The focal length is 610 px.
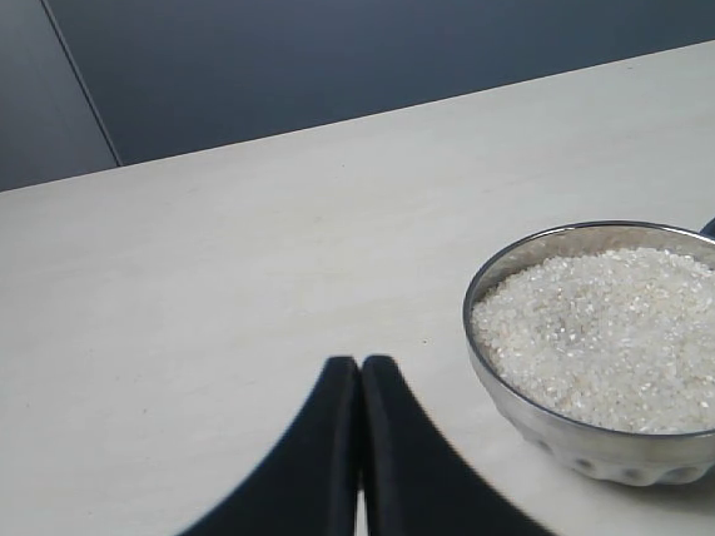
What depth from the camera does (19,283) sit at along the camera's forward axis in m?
0.517

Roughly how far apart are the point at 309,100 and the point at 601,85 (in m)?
0.440

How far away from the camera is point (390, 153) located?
58.6 cm

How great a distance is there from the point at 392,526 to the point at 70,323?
446 mm

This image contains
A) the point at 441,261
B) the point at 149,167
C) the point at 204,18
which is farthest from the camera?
the point at 204,18

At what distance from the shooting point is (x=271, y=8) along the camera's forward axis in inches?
32.96

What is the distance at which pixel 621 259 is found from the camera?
0.321 metres

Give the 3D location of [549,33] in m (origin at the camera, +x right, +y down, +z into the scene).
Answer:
(0.274, -0.336, 0.876)

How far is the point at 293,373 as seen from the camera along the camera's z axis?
0.372m

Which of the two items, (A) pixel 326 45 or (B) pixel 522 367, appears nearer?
(B) pixel 522 367

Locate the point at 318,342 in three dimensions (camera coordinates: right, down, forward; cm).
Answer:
(-2.4, 4.7, 39.0)

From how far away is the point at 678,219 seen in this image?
42.3 cm

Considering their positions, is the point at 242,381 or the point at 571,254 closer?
the point at 571,254

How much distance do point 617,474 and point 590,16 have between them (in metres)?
0.790

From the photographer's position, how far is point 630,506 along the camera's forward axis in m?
0.272

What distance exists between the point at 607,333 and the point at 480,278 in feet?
0.206

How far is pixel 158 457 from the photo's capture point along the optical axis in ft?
1.116

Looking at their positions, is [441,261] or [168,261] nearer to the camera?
[441,261]

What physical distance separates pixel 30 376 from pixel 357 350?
222 mm

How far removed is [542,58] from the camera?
89.8 cm

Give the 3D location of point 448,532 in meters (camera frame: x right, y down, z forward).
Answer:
(0.009, 0.027, 0.065)

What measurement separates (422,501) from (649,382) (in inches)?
8.35

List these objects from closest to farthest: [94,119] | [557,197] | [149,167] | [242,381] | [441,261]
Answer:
[242,381] < [441,261] < [557,197] < [149,167] < [94,119]
